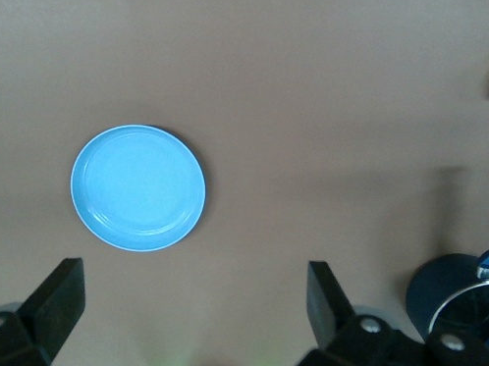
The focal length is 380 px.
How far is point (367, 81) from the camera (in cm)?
54.3
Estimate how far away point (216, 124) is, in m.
0.558
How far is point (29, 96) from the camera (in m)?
0.550
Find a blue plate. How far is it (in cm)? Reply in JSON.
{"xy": [137, 180], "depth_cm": 57.5}
